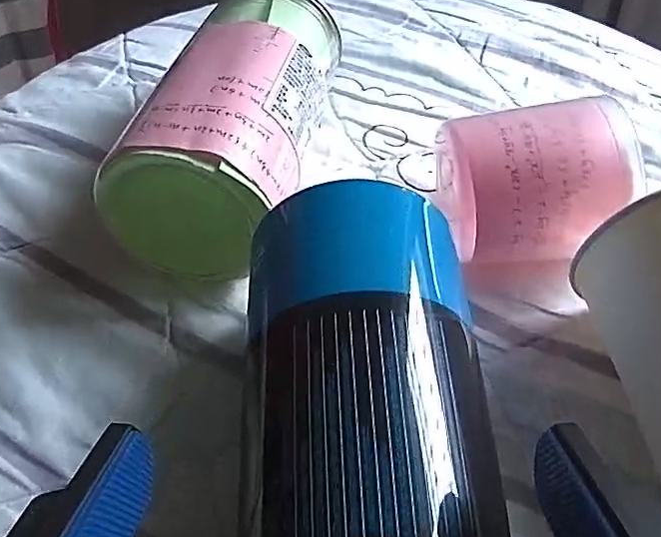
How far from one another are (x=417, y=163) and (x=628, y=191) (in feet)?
0.326

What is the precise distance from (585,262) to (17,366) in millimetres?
197

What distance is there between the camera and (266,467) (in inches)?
5.08

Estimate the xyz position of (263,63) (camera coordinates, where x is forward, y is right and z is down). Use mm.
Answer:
(217, -25, -75)

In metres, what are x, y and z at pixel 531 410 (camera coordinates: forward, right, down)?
(0.193, 0.067, 0.047)

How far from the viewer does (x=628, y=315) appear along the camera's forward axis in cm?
17.2

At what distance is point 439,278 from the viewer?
0.523 feet

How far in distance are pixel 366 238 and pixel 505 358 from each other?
79mm

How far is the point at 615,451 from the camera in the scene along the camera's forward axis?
0.182 meters

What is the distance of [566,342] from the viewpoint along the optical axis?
211 millimetres

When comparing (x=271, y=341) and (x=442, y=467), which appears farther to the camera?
(x=271, y=341)

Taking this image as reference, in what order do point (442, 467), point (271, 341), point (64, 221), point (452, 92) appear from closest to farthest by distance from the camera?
point (442, 467) → point (271, 341) → point (64, 221) → point (452, 92)

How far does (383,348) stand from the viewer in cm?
13.9

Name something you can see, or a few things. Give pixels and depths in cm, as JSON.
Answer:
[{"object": "quilted cloth", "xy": [4, 371], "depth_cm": 19.4}, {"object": "pink cup", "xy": [538, 182], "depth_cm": 20.1}, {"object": "pink label", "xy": [219, 132], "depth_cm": 18.7}]

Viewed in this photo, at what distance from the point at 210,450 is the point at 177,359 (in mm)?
36

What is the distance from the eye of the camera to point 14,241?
0.234 meters

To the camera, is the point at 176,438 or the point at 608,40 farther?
the point at 608,40

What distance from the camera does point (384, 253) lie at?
15.8 centimetres
